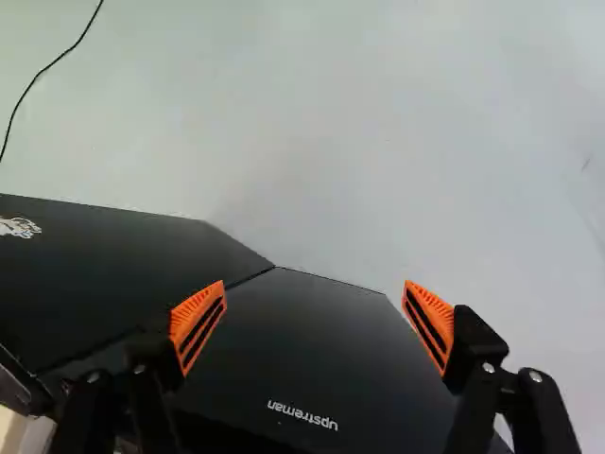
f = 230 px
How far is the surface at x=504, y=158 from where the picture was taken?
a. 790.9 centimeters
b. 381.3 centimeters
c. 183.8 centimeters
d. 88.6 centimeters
d
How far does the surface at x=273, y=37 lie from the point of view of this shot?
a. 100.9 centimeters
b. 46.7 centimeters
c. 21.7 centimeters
a
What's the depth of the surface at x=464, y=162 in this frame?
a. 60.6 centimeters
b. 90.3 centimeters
b
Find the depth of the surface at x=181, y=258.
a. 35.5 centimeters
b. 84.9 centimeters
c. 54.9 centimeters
c
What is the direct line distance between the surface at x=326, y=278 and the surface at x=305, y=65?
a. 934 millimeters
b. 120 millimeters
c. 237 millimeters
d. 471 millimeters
a
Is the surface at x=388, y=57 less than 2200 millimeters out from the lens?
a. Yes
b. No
a
